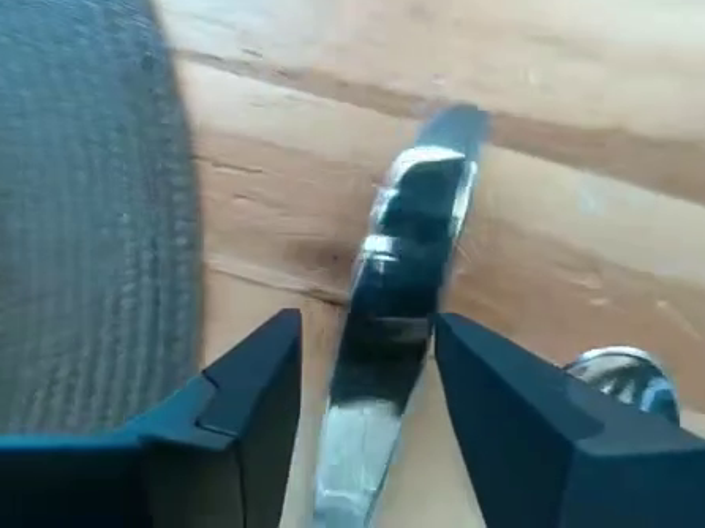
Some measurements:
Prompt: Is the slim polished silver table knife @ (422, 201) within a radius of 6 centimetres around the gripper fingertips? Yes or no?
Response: Yes

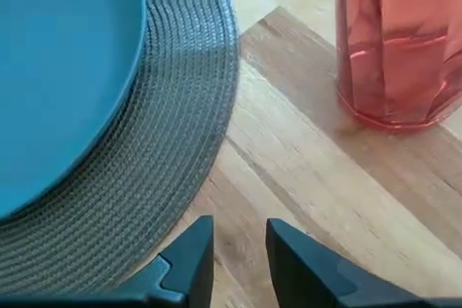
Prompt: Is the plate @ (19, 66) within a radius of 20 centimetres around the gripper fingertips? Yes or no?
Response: No

